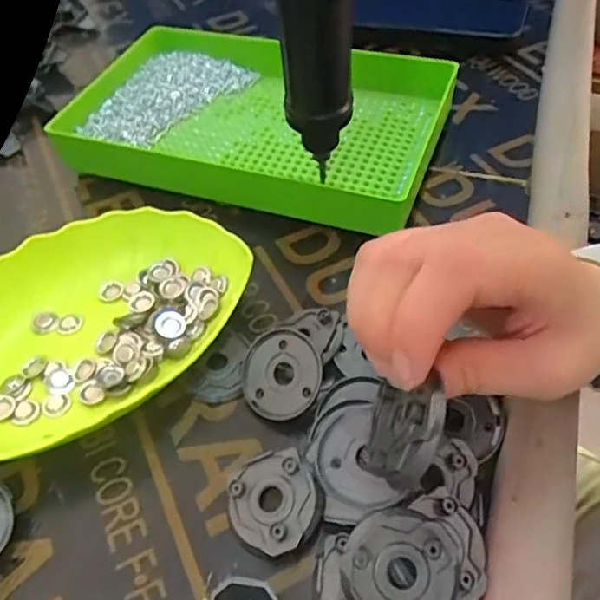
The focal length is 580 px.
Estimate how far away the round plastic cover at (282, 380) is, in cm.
27.5
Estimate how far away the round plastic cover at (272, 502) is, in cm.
24.2
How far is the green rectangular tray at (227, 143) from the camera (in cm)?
39.6
